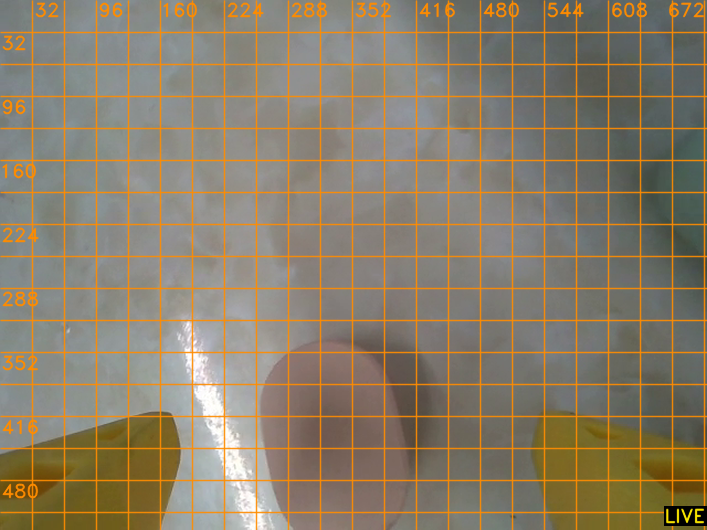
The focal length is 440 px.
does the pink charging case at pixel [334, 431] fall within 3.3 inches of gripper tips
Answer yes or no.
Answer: Yes
